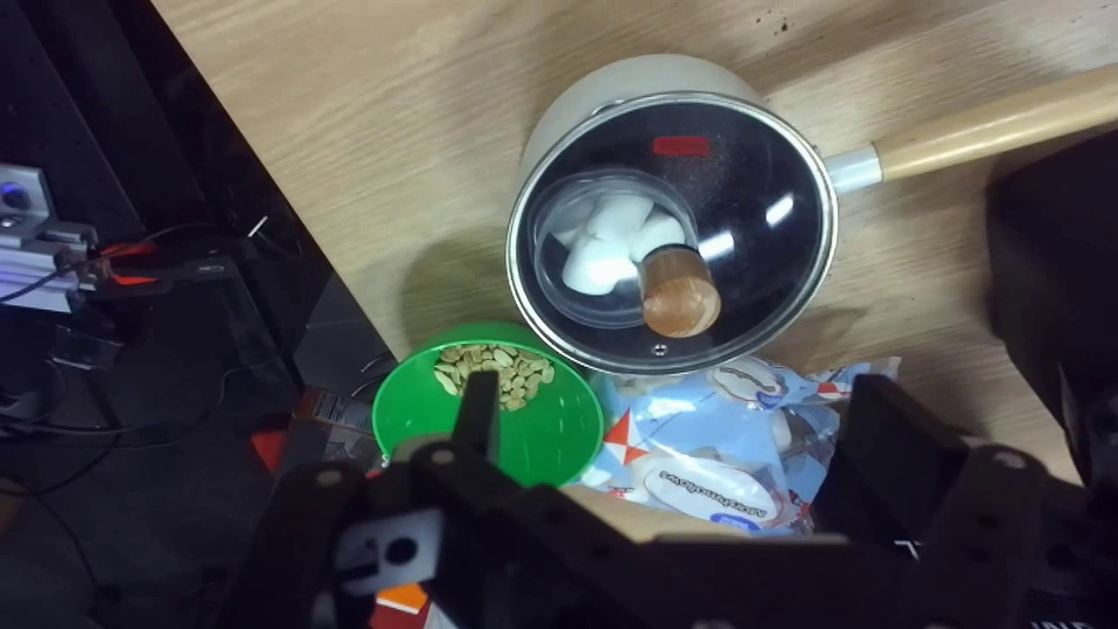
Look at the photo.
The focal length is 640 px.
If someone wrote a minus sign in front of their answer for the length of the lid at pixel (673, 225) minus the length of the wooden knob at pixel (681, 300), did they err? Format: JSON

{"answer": "yes"}

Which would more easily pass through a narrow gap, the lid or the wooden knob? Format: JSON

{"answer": "the wooden knob"}

